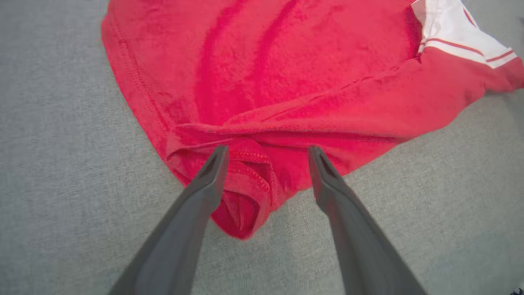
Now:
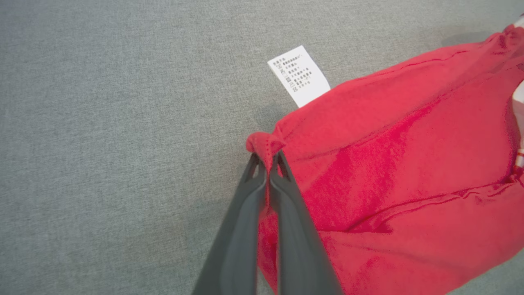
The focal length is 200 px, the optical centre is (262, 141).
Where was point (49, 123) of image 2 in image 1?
out of view
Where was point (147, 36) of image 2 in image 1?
[82, 34]
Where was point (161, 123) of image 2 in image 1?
[94, 125]
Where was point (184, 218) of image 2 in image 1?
[119, 225]
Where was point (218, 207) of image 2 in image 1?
[155, 210]
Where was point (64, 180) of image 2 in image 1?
out of view
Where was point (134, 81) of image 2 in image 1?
[66, 82]
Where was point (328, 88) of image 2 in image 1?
hidden
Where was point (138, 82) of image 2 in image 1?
[70, 83]
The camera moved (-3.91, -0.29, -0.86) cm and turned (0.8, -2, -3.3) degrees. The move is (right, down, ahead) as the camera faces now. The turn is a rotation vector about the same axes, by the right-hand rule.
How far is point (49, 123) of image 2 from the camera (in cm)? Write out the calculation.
Same point in image 1: out of view, so can't triangulate
Estimated depth ≈ 14.6 cm
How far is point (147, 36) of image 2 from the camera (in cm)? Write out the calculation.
Same point in image 1: (82, 34)
Lens distortion: too large to triangulate
Estimated depth ≈ 17.7 cm
